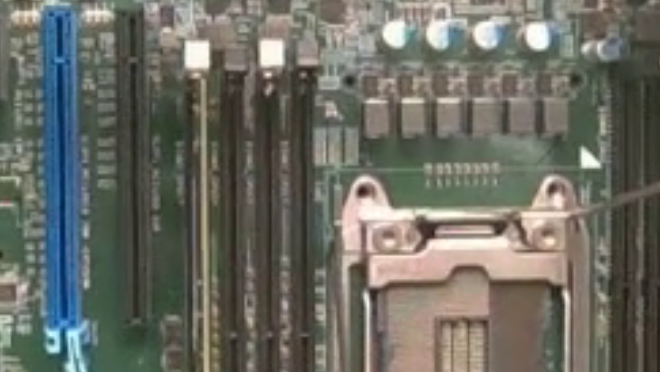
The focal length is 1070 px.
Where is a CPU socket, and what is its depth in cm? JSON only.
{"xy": [460, 340], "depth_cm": 31.2}
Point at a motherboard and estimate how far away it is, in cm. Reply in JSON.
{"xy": [224, 196], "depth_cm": 30.9}
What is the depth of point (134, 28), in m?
0.301
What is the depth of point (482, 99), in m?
0.306
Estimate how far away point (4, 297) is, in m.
0.309
